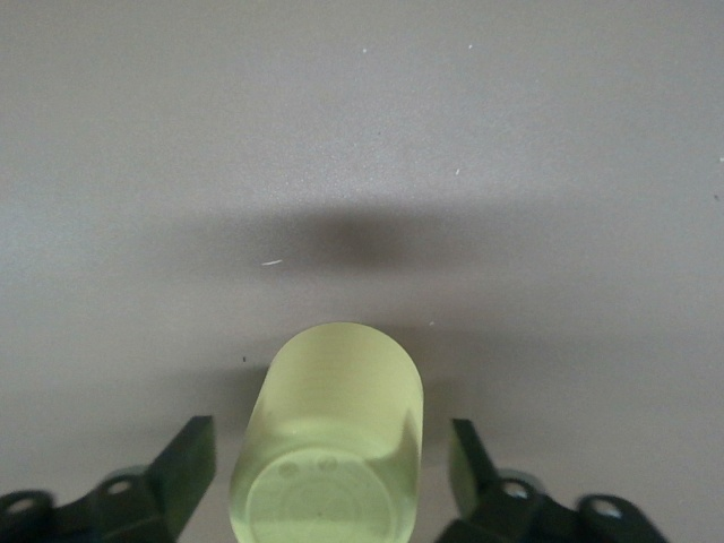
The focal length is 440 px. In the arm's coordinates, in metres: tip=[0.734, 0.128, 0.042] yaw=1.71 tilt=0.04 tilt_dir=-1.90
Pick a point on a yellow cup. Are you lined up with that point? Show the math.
Yellow cup: at (330, 434)
Where the gripper would land: (336, 432)
Offset right in the picture ≈ 0.002 m
Offset up in the picture ≈ 0.018 m
Picture right, in the arm's axes = (cos(yaw), sin(yaw)) = (cos(1.71), sin(1.71)) = (-0.139, 0.990)
Picture up, in the arm's axes = (-sin(yaw), cos(yaw)) = (-0.990, -0.139)
Move = offset right × picture right + offset up × picture up = 0.002 × (-0.139, 0.990) + 0.018 × (-0.990, -0.139) = (-0.018, -0.001) m
New position = tip + move = (0.734, 0.128) + (-0.018, -0.001) = (0.716, 0.127) m
Distance to move = √((-0.018)² + (-0.001)²) = 0.018 m
Lined up (within 0.02 m)? 0.018 < 0.02, so yes
